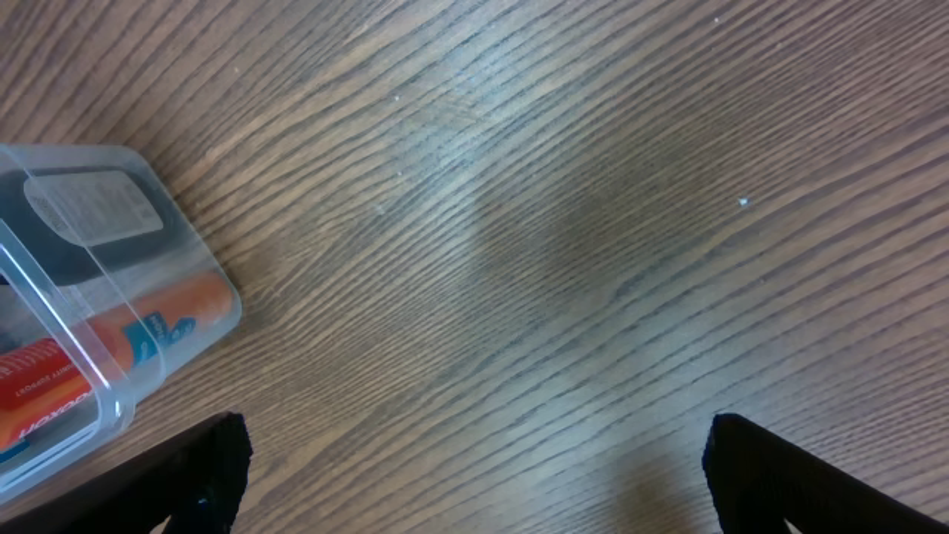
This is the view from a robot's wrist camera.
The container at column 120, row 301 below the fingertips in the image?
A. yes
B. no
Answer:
B.
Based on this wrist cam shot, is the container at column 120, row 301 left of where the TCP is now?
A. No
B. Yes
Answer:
B.
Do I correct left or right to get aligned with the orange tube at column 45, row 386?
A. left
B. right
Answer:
A.
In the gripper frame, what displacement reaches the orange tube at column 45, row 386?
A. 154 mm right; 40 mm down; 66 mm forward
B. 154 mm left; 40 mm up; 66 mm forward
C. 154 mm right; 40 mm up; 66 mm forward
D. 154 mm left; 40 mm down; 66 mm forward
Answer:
D.
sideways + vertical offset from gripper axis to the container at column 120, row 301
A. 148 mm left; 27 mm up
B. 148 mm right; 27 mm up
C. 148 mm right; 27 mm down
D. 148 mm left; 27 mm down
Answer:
D.
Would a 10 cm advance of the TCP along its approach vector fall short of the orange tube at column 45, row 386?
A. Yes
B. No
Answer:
B.
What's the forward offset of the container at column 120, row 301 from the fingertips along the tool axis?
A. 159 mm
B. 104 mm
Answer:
B.
